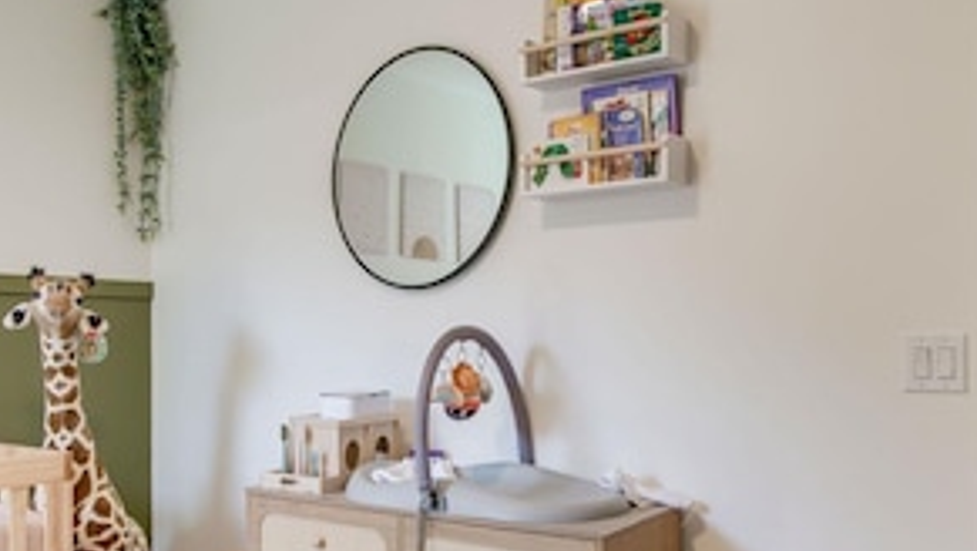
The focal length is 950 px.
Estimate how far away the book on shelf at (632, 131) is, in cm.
226.2
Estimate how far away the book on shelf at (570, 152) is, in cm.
235.5
